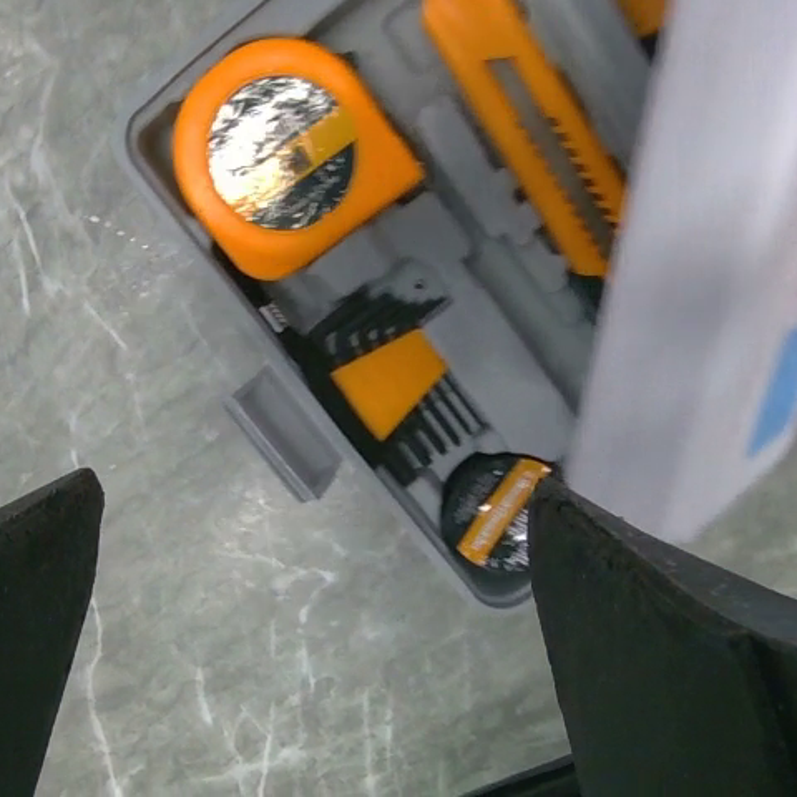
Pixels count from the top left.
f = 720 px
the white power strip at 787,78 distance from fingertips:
11.5 cm
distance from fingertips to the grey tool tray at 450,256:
10.3 cm
